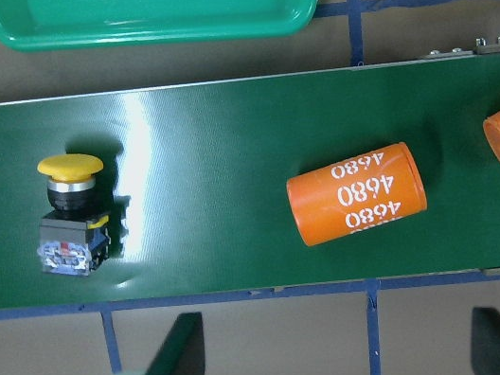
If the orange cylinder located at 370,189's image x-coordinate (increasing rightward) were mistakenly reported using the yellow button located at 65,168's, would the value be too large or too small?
too small
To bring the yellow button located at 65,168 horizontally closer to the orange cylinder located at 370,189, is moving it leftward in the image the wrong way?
yes
